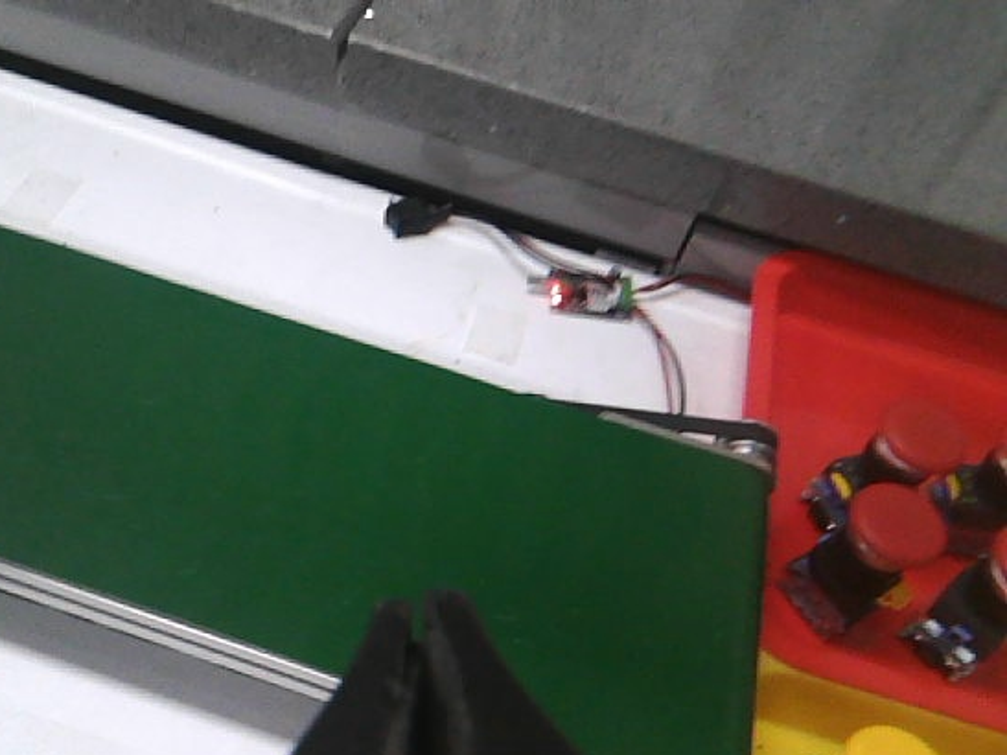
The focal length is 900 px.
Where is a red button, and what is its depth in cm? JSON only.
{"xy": [893, 529], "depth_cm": 36.0}
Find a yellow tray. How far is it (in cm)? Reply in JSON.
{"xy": [809, 713], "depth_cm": 38.1}
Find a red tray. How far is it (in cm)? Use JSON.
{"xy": [849, 339], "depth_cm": 52.9}
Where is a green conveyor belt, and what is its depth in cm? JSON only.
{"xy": [247, 474], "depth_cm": 35.1}
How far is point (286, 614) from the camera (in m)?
0.319
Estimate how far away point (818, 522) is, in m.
0.447
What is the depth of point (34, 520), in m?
0.328
